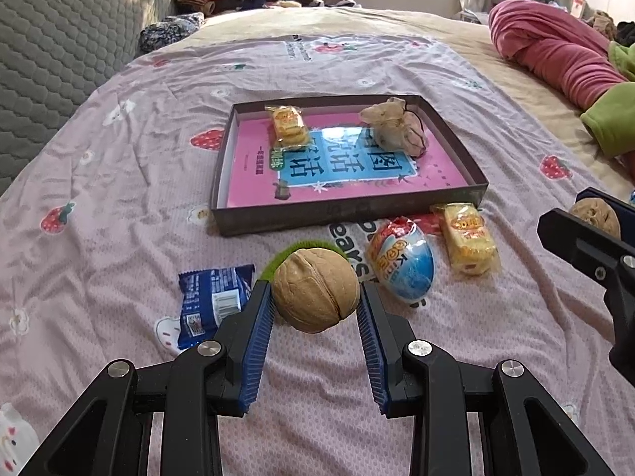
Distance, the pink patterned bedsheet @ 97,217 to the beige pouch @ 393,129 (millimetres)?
387 millimetres
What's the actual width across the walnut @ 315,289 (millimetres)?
31 millimetres
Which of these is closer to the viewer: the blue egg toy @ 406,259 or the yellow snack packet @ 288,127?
The blue egg toy
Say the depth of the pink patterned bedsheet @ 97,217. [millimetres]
305 millimetres
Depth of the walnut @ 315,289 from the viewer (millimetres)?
103 millimetres
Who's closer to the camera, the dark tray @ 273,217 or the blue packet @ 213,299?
The blue packet
